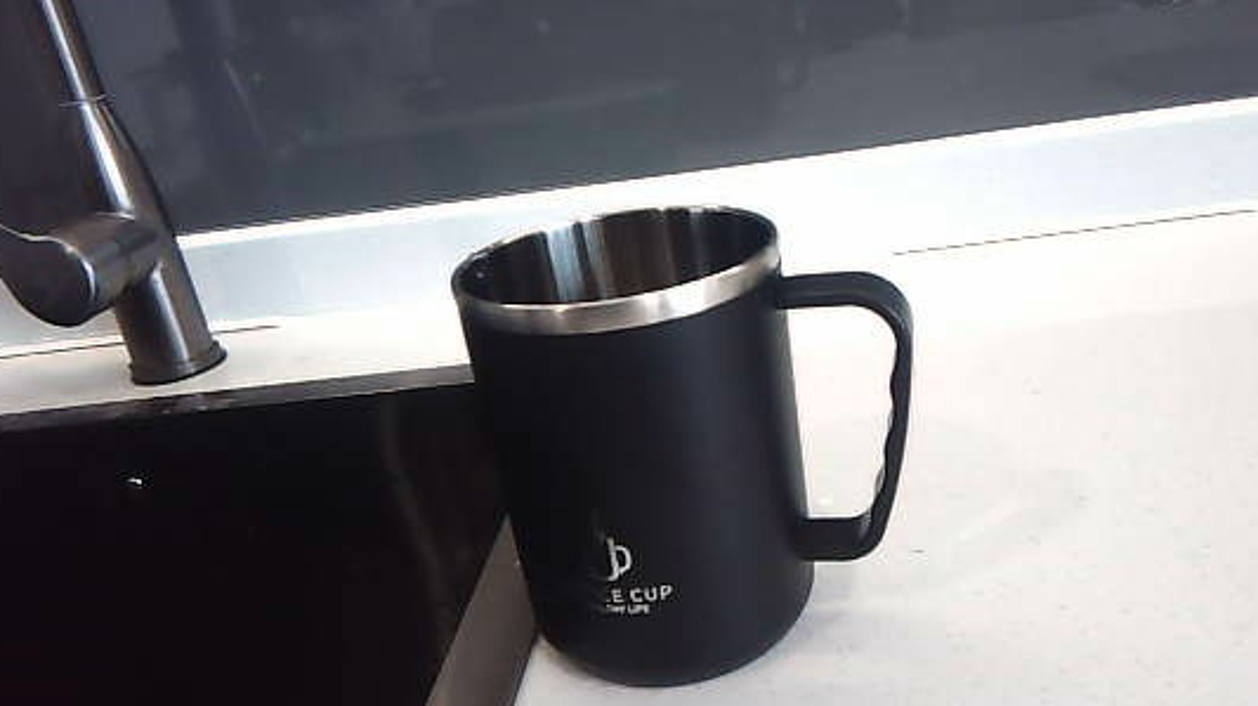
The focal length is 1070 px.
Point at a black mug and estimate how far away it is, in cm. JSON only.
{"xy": [647, 468], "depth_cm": 25.2}
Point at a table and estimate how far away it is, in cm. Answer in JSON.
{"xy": [1155, 645], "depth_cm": 27.5}
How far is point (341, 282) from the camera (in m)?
0.62
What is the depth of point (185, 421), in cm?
49.9
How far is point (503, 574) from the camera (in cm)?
33.7
